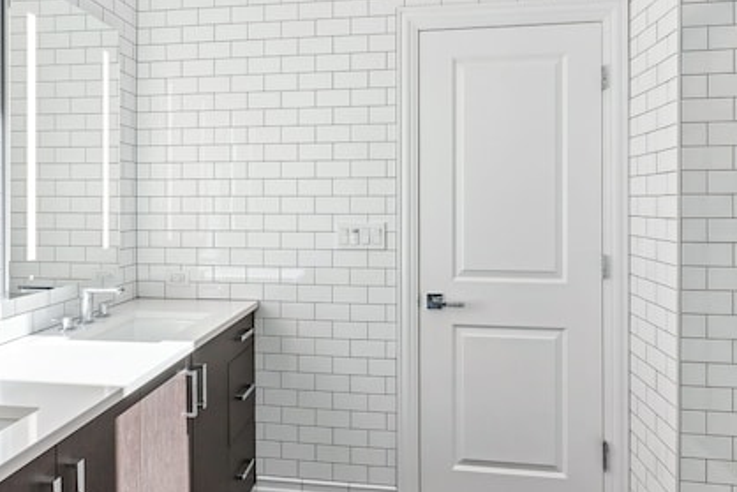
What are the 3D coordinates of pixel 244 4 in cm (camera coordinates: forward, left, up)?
(280, 56, 108)

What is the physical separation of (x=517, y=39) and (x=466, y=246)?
2.94 ft

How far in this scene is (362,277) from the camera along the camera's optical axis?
112 inches

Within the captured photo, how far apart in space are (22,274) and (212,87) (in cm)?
119

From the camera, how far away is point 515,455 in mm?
2825

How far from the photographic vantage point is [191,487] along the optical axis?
2147 millimetres

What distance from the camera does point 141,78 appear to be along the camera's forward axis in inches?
114

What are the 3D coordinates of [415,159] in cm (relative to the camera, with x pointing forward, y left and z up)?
(277, -20, 37)

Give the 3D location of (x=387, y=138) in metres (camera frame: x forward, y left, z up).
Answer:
(2.77, -0.08, 0.47)

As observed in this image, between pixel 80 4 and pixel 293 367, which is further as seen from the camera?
pixel 293 367

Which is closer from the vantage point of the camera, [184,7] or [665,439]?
[665,439]

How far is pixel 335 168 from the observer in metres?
2.81

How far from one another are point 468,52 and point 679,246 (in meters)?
1.14

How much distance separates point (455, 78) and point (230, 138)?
1027 millimetres

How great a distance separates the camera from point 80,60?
2.39 meters

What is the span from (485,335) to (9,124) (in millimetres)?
1997

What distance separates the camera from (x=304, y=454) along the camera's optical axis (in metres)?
2.93

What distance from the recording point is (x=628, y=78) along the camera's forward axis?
2.65 meters

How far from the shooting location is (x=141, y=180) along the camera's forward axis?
293cm

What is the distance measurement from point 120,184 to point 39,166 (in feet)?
1.86
